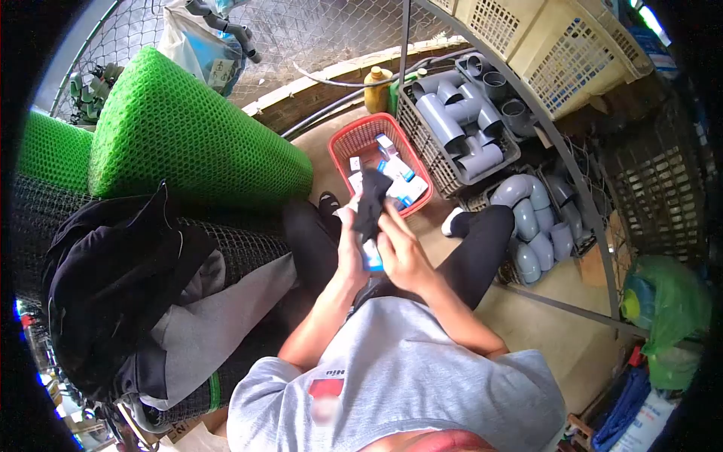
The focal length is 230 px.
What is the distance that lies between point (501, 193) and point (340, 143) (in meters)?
0.737

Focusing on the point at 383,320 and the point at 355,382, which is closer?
the point at 355,382

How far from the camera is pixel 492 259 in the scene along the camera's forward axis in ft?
1.891

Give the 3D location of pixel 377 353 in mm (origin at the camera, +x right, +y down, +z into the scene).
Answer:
(14, 184, 312)

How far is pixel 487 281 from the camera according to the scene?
57.2 centimetres

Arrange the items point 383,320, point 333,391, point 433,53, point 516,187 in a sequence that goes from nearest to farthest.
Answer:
point 333,391, point 383,320, point 516,187, point 433,53

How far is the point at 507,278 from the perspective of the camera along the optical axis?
928 millimetres

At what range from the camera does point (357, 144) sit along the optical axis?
1113 mm

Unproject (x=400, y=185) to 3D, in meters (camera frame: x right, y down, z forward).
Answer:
(0.132, -0.182, 0.942)

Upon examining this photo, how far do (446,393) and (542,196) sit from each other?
36.70 inches

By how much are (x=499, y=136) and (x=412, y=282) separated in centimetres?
79.4

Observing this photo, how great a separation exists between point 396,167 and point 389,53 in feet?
2.225

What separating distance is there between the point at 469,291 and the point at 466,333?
0.814 ft

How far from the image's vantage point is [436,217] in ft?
3.653

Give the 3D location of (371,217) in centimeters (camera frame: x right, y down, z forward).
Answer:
(0.5, -1.9, 36.1)

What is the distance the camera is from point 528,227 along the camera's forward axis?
790 mm

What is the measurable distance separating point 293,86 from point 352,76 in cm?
31.7

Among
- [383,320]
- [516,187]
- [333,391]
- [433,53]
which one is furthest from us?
[433,53]

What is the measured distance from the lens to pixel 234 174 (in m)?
0.650

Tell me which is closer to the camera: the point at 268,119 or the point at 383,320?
the point at 383,320

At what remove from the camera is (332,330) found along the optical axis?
1.311 ft

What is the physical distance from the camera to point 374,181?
0.381m
